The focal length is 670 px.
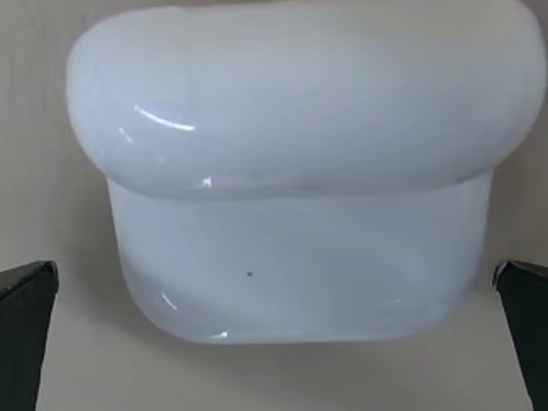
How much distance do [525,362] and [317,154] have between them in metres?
0.047

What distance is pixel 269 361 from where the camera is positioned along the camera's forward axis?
11.2 cm

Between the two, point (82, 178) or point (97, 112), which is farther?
point (82, 178)

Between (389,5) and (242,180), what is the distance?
0.078ft

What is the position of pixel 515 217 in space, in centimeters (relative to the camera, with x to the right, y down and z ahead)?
(3.7, 0.2, 10.6)

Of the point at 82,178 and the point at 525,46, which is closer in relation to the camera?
the point at 525,46

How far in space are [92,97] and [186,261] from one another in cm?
3.0

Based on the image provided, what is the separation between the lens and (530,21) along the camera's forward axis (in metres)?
0.072

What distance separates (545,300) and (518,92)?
0.033 meters

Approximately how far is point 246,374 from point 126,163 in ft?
0.176

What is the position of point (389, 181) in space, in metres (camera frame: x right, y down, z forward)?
(0.013, -0.002, 0.076)

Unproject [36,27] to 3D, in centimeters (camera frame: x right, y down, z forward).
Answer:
(-3.2, -2.4, 9.0)

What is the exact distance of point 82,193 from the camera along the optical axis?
0.333 feet

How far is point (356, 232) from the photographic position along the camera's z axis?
0.294 feet

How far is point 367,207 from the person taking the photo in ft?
0.288

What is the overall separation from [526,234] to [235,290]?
0.153 feet

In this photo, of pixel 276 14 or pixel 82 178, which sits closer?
pixel 276 14

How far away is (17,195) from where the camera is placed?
0.101m

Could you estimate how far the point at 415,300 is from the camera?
0.095 m

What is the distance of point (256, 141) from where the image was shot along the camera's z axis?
70 millimetres

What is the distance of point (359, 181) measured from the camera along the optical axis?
2.96 inches
